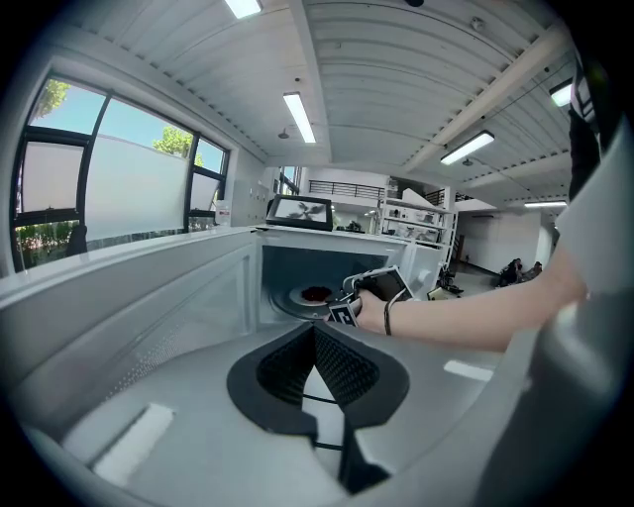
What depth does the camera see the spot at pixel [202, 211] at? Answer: About 2.51 metres.
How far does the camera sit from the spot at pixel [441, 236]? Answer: About 2.98 metres.
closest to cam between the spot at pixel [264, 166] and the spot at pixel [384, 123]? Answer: The spot at pixel [384, 123].
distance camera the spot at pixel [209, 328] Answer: About 0.12 metres.
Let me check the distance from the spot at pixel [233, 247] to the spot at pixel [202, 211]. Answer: About 3.25 metres.
